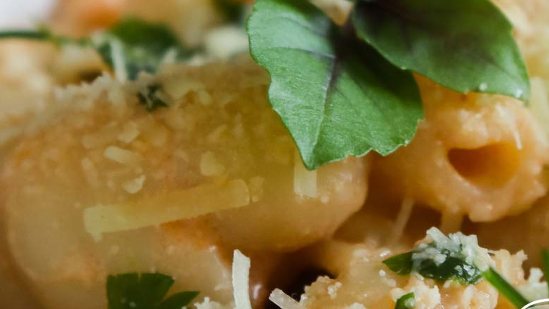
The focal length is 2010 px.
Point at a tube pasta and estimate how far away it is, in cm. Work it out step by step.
Position in the image: (469, 156)
Edge pixels: (375, 161), (547, 153)
Size in pixels = √((547 − 375)² + (161 − 153)²) = 172 px
True size ≈ 2.3 cm
Distance = focal length × true size / size in pixels = 2010 × 2.3 / 172 = 26.9 cm
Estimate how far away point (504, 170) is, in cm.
27.3
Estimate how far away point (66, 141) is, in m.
0.271
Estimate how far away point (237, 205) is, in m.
0.260
